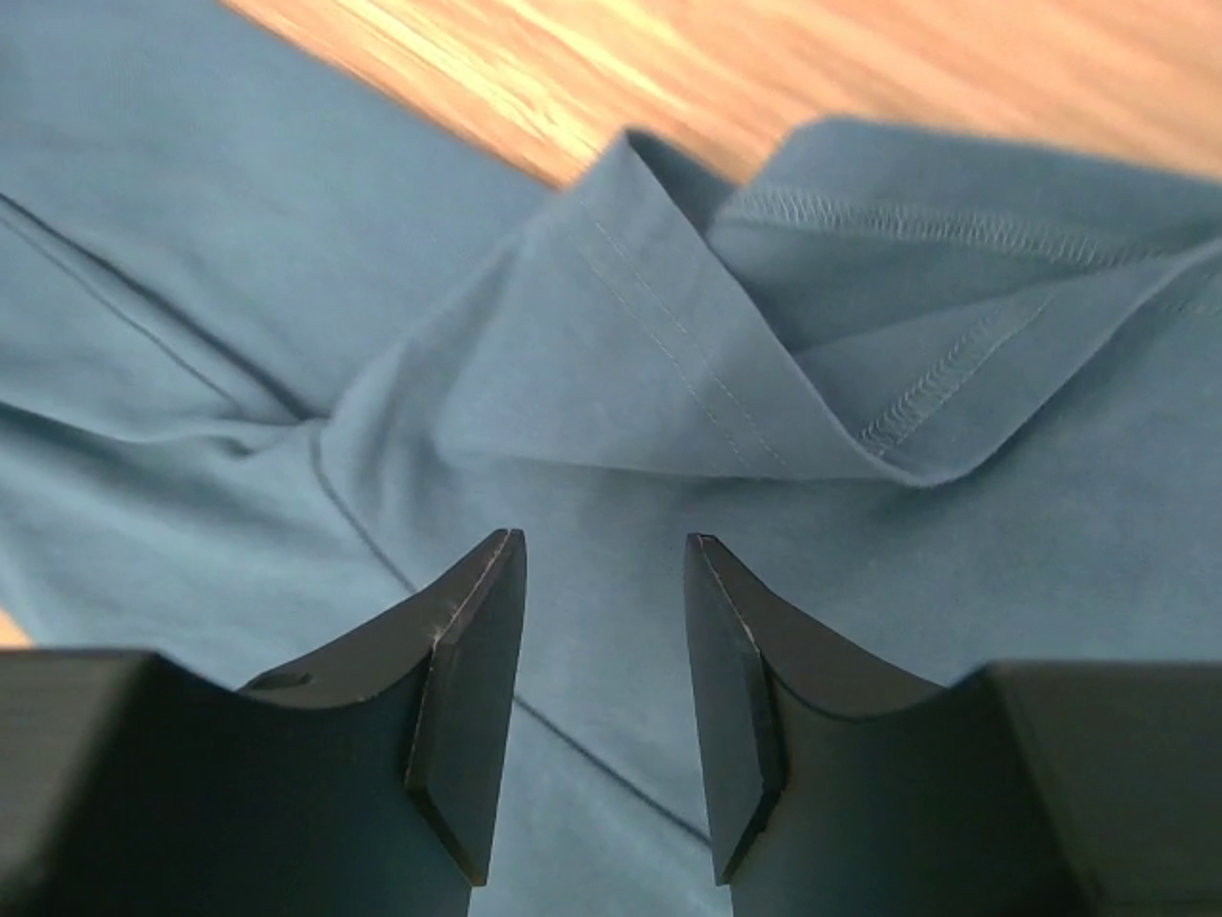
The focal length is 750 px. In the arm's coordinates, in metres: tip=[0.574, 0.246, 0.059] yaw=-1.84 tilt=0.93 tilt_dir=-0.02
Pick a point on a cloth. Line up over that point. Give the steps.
Cloth: at (316, 348)
Where the gripper would land: (645, 533)
Gap right in the picture ≈ -0.095 m
Gap up in the picture ≈ 0.048 m
Picture right, in the arm's axes = (cos(yaw), sin(yaw)) = (cos(-1.84), sin(-1.84)) = (-0.266, -0.964)
Picture up, in the arm's axes = (-sin(yaw), cos(yaw)) = (0.964, -0.266)
Move = gap right × picture right + gap up × picture up = -0.095 × (-0.266, -0.964) + 0.048 × (0.964, -0.266) = (0.072, 0.079) m
New position = tip + move = (0.574, 0.246) + (0.072, 0.079) = (0.646, 0.325) m
Length of the move = √(0.072² + 0.079²) = 0.107 m
Lined up before the move (within 0.02 m)? 0.107 ≥ 0.02, so no
